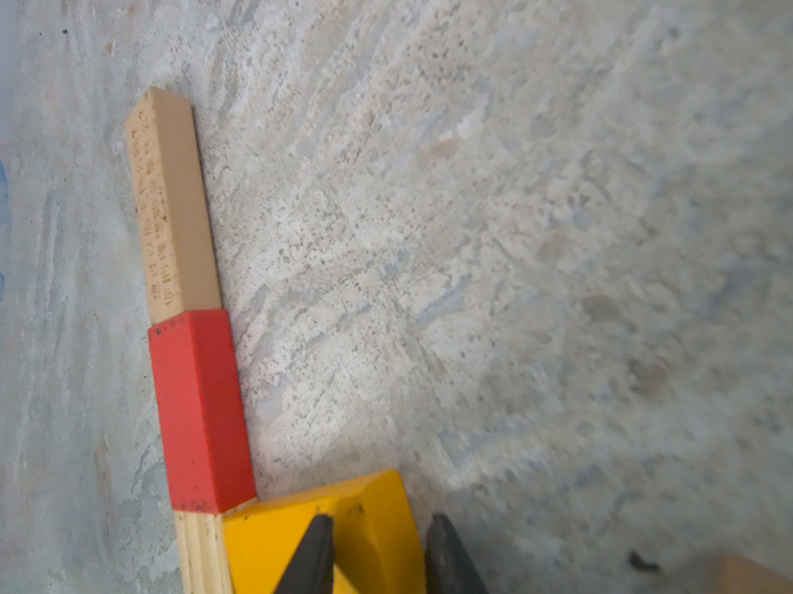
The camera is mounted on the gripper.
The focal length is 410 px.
I need to know whether the red block at (200, 411) is less than 48 millimetres from the hand's fingertips.

Nope

Give the horizontal offset in the image from the fingertips to the yellow block at (268, 563). In millimeters, please.

Estimate: 32 millimetres left.

How far forward, along the gripper's axis, is the yellow block at (268, 563) from the tips of the jaws in millimeters?

About 8 millimetres along the axis.

For the tool to point directly at the yellow block at (268, 563), does it move up or down in the camera picture?

Head down to aim at the yellow block at (268, 563).

